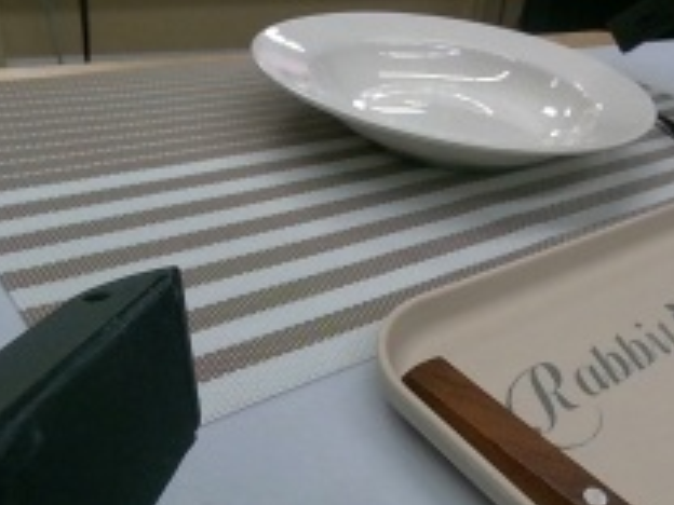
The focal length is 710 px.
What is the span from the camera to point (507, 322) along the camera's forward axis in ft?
0.771

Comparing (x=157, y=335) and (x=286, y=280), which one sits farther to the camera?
(x=286, y=280)

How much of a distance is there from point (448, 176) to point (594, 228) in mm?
75

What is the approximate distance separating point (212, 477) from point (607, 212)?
0.227 m

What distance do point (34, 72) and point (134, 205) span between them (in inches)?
6.79

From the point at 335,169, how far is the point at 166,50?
55.13 inches

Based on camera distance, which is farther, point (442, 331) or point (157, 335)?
point (442, 331)

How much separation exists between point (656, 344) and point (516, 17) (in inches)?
79.75

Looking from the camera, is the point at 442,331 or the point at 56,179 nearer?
the point at 442,331

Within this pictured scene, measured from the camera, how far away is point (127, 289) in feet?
0.290

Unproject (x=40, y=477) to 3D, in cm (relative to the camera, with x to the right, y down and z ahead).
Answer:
(-2.5, 2.0, 6.6)

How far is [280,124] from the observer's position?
0.379 meters

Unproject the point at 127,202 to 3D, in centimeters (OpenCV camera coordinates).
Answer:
(-7.9, -1.9, 29.3)

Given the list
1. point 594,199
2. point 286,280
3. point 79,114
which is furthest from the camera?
point 79,114

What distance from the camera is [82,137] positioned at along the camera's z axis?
0.343m

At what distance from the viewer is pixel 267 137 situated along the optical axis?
0.361 metres

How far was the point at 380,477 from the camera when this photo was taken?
17.9 cm

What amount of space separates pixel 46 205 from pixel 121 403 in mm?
226

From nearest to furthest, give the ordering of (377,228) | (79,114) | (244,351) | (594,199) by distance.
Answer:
(244,351), (377,228), (594,199), (79,114)

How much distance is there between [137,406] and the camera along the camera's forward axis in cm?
8.3

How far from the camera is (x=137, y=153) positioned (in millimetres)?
333

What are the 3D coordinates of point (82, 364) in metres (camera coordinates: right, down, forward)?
(-0.024, 0.011, 0.073)

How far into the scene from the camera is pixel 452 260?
273mm
